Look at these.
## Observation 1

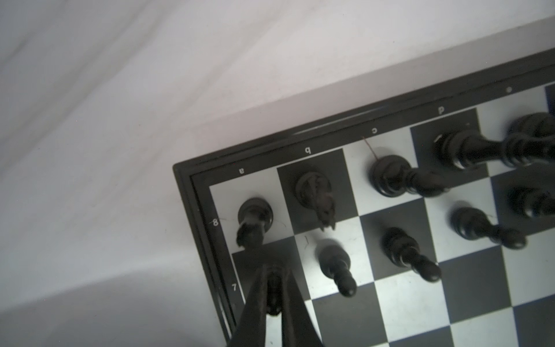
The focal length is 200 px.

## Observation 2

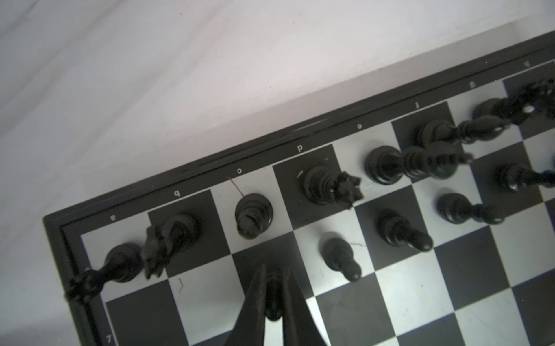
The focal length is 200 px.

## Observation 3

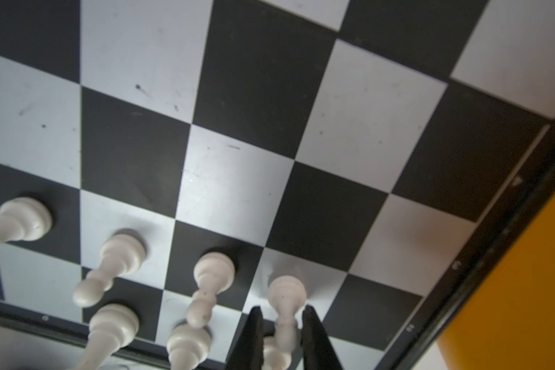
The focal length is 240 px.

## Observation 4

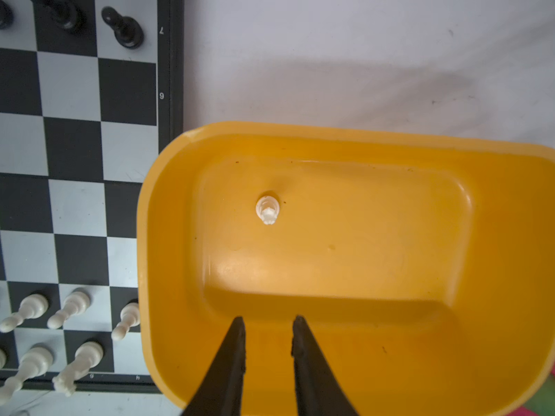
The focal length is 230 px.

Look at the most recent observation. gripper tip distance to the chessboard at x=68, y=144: 16.2 cm.
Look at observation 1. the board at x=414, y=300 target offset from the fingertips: 7.8 cm right, then 2.2 cm down, then 0.3 cm forward.
